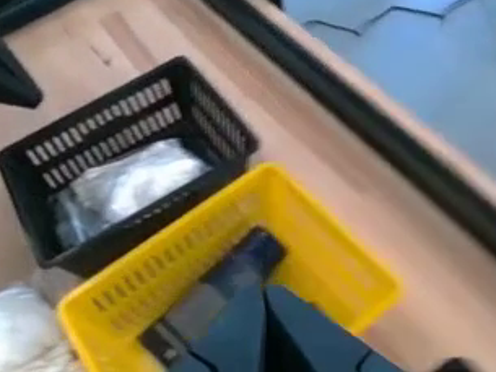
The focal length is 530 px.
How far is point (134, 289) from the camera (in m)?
0.312
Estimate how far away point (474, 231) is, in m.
0.324
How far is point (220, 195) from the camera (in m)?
0.309
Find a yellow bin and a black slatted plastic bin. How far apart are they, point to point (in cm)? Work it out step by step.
Yellow bin: at (329, 270), depth: about 31.2 cm
Black slatted plastic bin: at (166, 106), depth: about 40.5 cm
Difference across the image: about 15.7 cm
Depth difference = 40.5 - 31.2 = 9.3 cm
Distance = sqrt(difference across the image^2 + depth difference^2) = sqrt(15.7^2 + 9.3^2) = 18.2 cm
